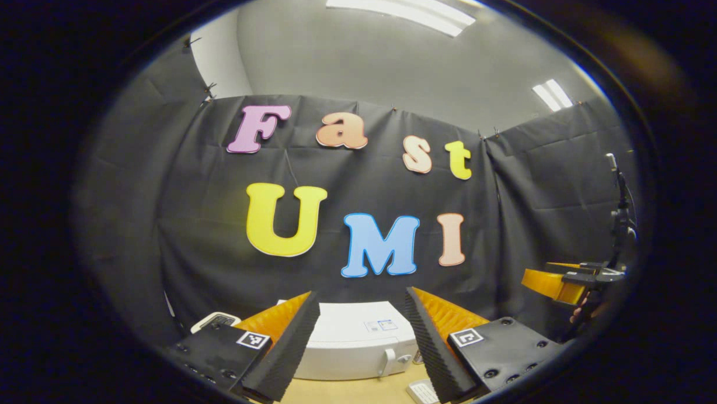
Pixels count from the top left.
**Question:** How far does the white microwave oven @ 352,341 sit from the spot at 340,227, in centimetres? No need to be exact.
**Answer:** 52 cm

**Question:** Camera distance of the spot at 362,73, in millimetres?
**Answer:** 1755 mm

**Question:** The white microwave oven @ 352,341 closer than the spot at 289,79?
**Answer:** Yes

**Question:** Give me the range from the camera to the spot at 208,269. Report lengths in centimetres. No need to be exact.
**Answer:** 56 cm

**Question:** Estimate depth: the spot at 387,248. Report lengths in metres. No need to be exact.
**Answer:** 0.81 m

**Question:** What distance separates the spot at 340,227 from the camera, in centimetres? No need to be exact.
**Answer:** 79 cm

